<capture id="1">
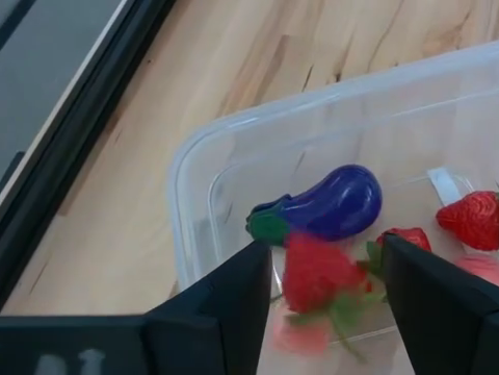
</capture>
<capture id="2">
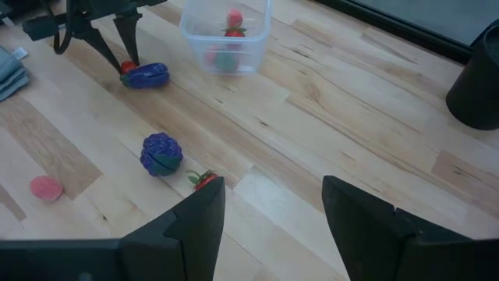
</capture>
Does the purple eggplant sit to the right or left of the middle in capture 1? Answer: right
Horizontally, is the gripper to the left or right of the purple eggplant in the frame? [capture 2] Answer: right
